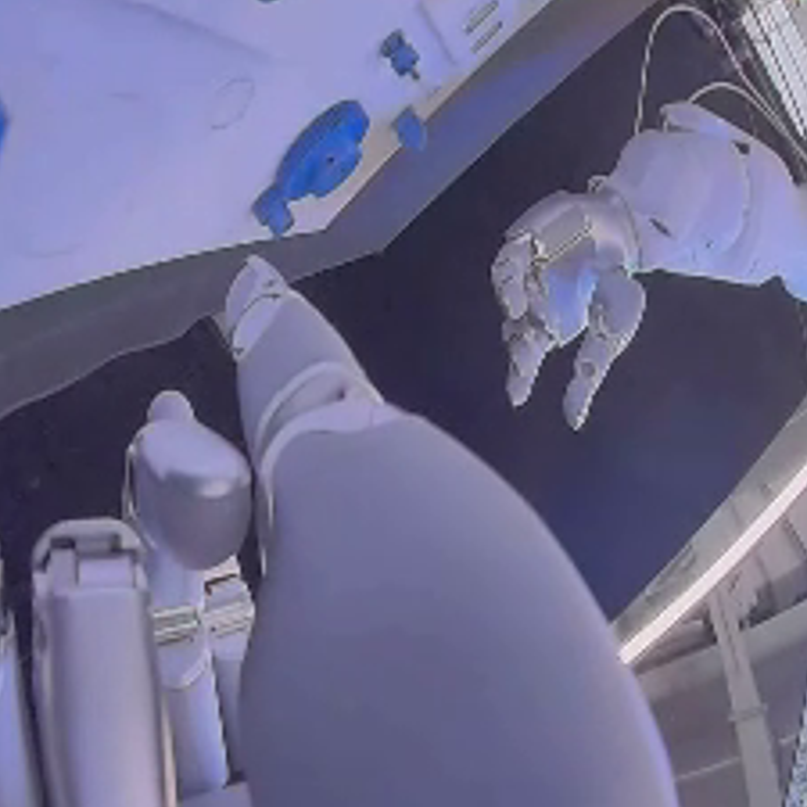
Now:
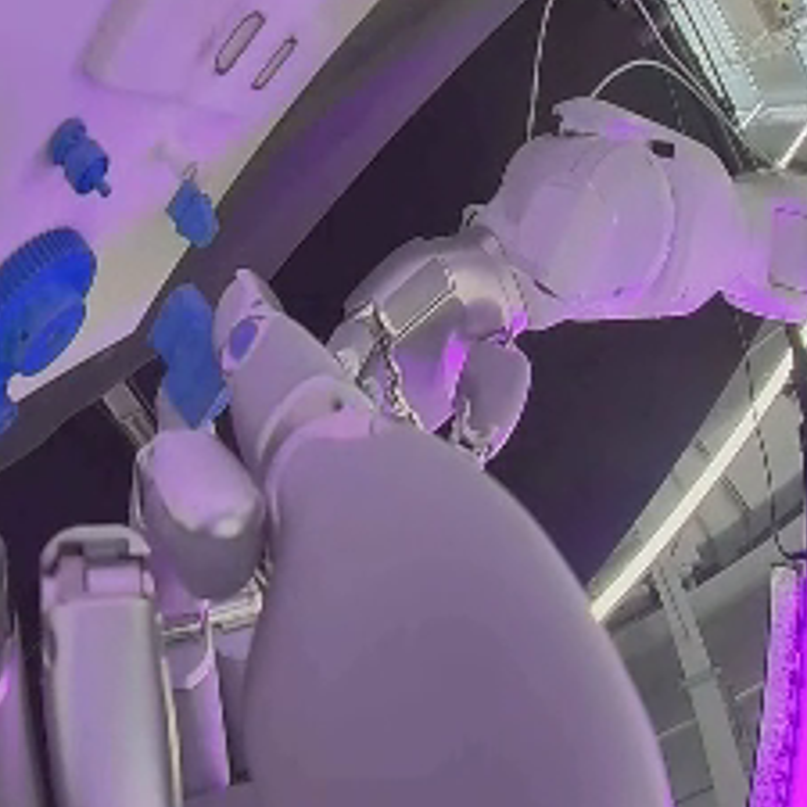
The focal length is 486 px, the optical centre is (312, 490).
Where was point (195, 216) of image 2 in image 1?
[410, 129]
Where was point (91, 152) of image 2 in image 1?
[409, 53]
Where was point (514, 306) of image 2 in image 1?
[632, 250]
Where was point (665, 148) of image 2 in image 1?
[743, 147]
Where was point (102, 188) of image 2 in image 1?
[411, 76]
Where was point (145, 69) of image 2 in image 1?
[444, 14]
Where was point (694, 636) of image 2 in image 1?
[745, 671]
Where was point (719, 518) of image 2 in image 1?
[778, 562]
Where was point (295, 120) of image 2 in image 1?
[472, 86]
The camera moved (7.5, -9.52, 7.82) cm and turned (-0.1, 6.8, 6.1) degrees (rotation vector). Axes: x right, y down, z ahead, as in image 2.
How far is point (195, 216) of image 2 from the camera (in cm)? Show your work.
In image 1: (410, 129)
Lens distortion: too large to triangulate
Depth by eye ≈ 23.5 cm
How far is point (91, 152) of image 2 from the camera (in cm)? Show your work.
In image 1: (409, 53)
Lens distortion: too large to triangulate
Depth by eye ≈ 13.0 cm
